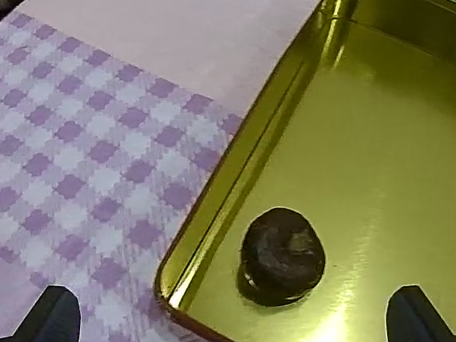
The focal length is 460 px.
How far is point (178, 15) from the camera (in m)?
0.305
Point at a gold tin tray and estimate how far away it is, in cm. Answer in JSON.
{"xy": [430, 141], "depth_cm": 25.9}
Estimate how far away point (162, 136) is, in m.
0.252
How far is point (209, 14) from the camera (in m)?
0.307
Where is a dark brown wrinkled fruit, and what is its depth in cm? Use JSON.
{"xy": [280, 248], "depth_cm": 19.3}
